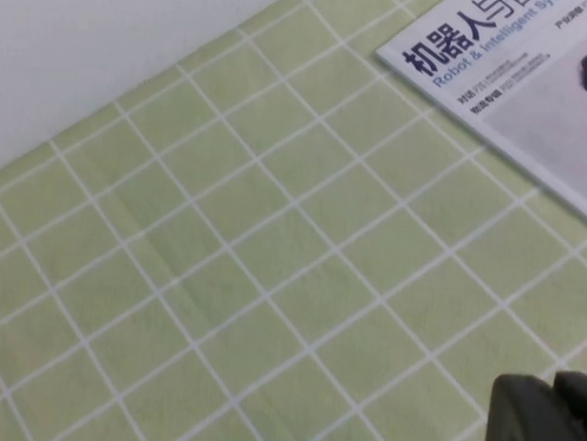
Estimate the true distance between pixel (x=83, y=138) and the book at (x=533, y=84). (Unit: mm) My estimate is 313 mm.
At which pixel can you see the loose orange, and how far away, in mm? This image doesn't seem to have a loose orange in it.
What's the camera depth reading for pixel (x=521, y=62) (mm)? Roughly 505 mm from the viewpoint.
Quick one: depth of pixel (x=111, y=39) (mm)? Roughly 500 mm from the viewpoint.
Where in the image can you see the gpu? I'd need a view that shows the gpu, and this one doesn't.
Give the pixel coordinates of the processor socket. The camera can't see the processor socket from here.
